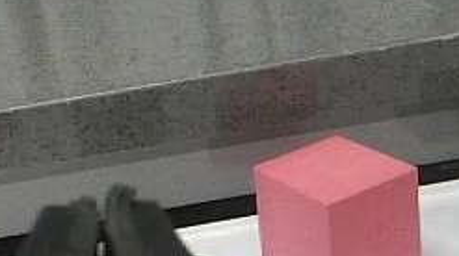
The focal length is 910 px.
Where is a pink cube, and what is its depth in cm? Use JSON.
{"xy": [339, 203], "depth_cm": 45.5}
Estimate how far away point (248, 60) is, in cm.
56.0
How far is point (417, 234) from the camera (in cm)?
48.5
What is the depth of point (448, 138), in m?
0.566
